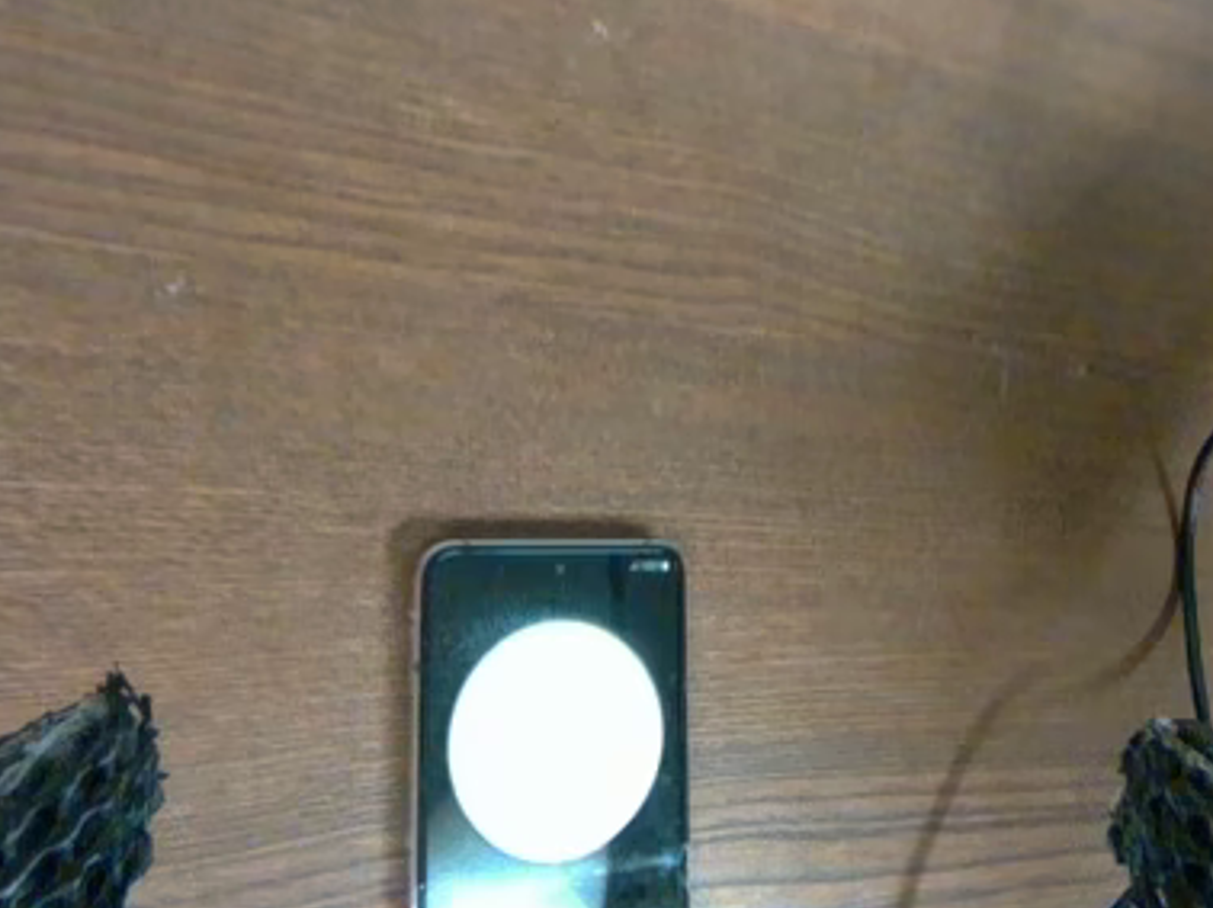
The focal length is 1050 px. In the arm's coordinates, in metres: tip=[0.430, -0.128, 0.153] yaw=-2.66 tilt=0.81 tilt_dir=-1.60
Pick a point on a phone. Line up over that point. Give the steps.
Phone: at (547, 893)
Where the gripper would land: (323, 690)
Error right in the picture ≈ 0.055 m
Error up in the picture ≈ -0.047 m
Picture right, in the arm's axes = (cos(yaw), sin(yaw)) = (cos(-2.66), sin(-2.66)) = (-0.886, -0.463)
Picture up, in the arm's axes = (-sin(yaw), cos(yaw)) = (0.463, -0.886)
Move = error right * picture right + error up * picture up = 0.055 * (-0.886, -0.463) + (-0.047) * (0.463, -0.886) = (-0.070, 0.016) m
Goal = tip + move = (0.430, -0.128) + (-0.070, 0.016) = (0.360, -0.112) m
Distance to move = sqrt((-0.070)^2 + 0.016^2) = 0.072 m
Lined up before moving (within 0.02 m)? 0.072 >= 0.02, so no
